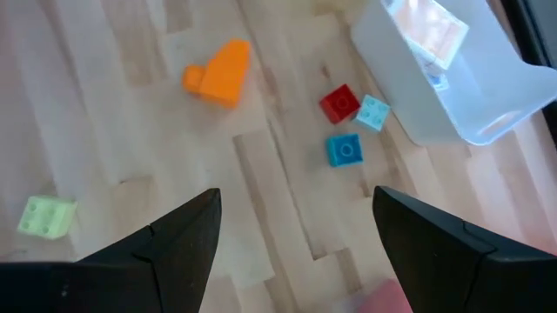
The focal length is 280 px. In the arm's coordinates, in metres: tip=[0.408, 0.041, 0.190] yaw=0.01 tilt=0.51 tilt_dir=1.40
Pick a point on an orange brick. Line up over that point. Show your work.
Orange brick: pixel (218, 74)
Going straight down, the gripper lands at: (268, 197)
Gap right in the picture ≈ -0.054 m
Gap up in the picture ≈ 0.121 m
Picture right, in the arm's axes = (cos(yaw), sin(yaw)) = (cos(0.01), sin(0.01)) = (1.000, 0.010)
Picture up, in the arm's axes = (-sin(yaw), cos(yaw)) = (-0.010, 1.000)
Move = gap right × picture right + gap up × picture up = -0.054 × (1.000, 0.010) + 0.121 × (-0.010, 1.000) = (-0.055, 0.120) m
Target = tip + move = (0.408, 0.041) + (-0.055, 0.120) = (0.353, 0.161) m
Length of the move = √((-0.055)² + 0.120²) = 0.132 m
Lined up to begin with (within 0.02 m)? 0.132 ≥ 0.02, so no
